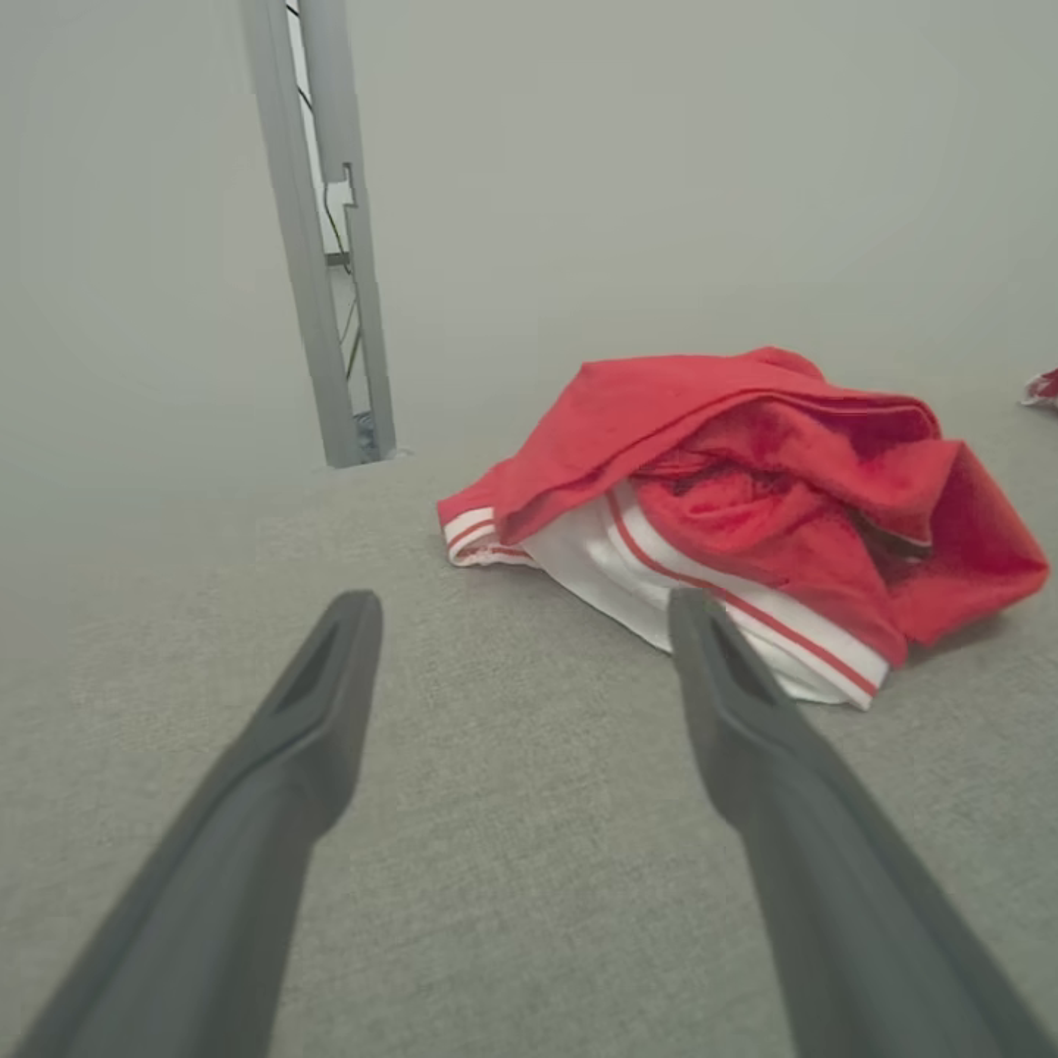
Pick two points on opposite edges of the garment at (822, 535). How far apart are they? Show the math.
Physical size: about 17.9 cm
Opposite edges: (536, 430), (1010, 605)
Size in the image = sqrt((1010 - 536)^2 + (605 - 430)^2) = 505 px
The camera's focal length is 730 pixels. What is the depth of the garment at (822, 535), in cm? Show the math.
Distance from the camera = focal length * physical size / size in the image = 730 * 17.9 / 505 = 25.9 cm
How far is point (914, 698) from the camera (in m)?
0.237
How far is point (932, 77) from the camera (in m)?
0.700
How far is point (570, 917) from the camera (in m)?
0.181
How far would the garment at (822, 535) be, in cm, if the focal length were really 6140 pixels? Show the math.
Distance from the camera = focal length * physical size / size in the image = 6140 * 17.9 / 505 = 217.6 cm
